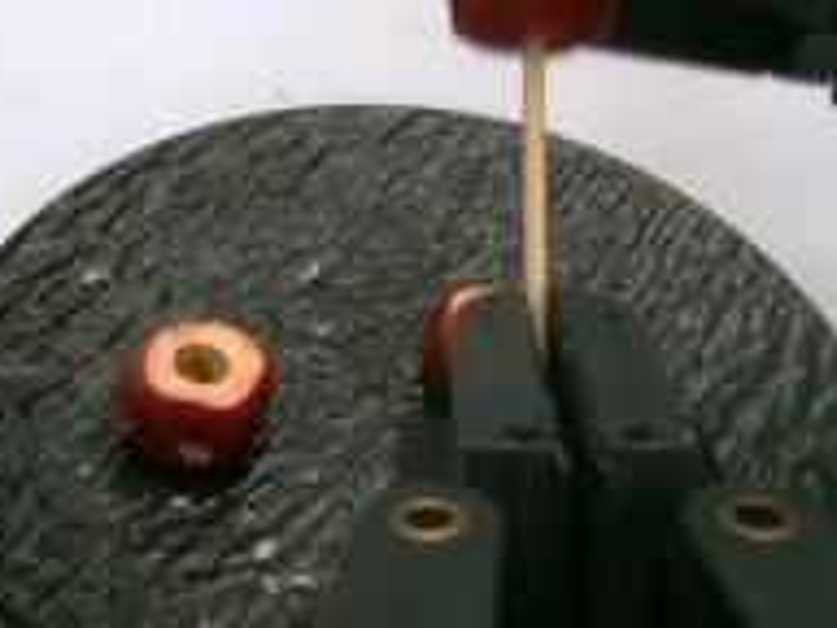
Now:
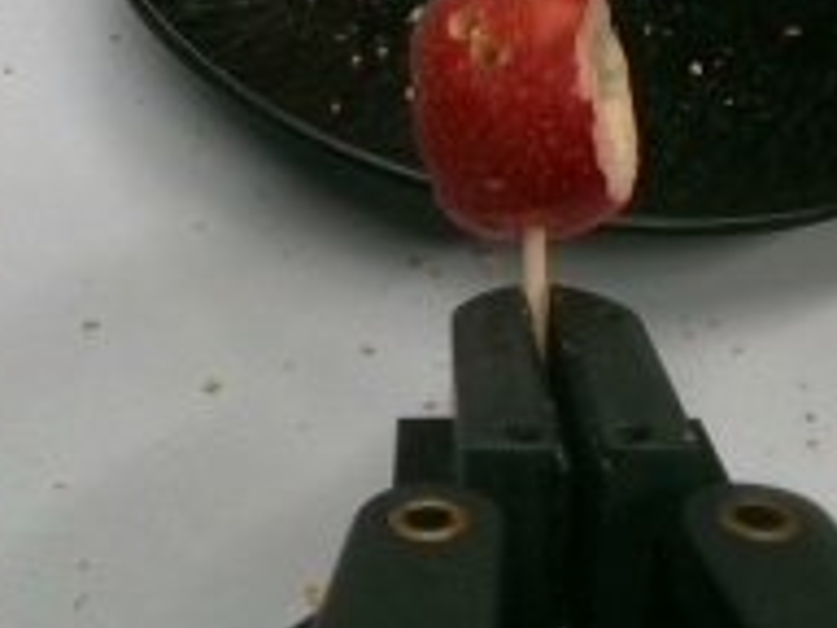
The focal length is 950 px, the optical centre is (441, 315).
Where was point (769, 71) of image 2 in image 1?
hidden
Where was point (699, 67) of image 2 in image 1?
hidden
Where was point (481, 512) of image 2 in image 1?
on the gripper
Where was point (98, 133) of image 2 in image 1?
out of view
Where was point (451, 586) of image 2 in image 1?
on the gripper
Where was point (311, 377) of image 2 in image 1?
out of view
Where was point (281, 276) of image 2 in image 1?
out of view
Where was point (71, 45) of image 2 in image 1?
out of view
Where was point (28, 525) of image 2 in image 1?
out of view
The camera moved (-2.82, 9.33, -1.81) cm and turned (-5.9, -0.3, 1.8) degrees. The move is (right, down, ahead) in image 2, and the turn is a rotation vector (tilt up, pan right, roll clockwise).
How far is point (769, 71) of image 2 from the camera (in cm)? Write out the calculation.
Same point in image 1: hidden, so can't triangulate
Estimated depth ≈ 21.0 cm
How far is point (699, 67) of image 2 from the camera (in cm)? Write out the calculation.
Same point in image 1: hidden, so can't triangulate
Estimated depth ≈ 20.9 cm
